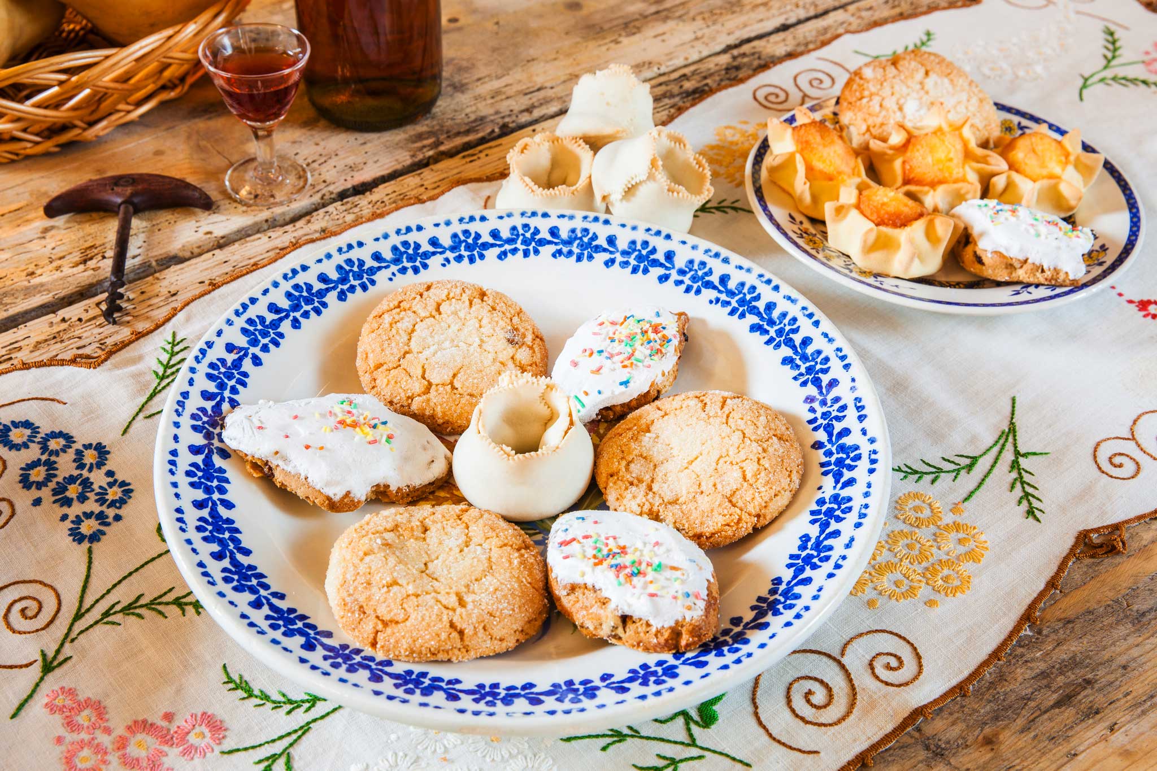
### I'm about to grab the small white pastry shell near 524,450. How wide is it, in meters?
The small white pastry shell near 524,450: about 0.05m.

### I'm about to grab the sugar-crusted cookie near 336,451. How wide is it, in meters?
The sugar-crusted cookie near 336,451: about 0.04m.

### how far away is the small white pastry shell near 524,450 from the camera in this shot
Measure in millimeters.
Close to 525mm.

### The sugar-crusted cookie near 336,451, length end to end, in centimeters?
It comes to about 9cm.

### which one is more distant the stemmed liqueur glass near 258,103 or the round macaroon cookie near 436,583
The farther one is the stemmed liqueur glass.

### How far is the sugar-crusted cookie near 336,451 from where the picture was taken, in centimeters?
51cm or so.

